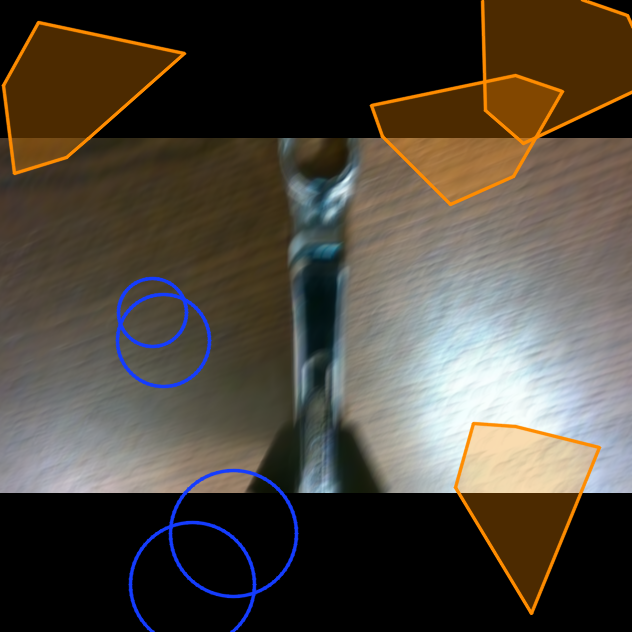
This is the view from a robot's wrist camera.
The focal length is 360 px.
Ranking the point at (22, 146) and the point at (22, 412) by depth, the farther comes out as the point at (22, 412).
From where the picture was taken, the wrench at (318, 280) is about 8.2cm away.
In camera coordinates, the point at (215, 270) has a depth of 8.4cm.
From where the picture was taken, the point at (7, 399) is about 9.6cm away.
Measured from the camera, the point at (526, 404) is 9.8cm away.
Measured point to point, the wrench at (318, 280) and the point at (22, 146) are 6.9cm apart.
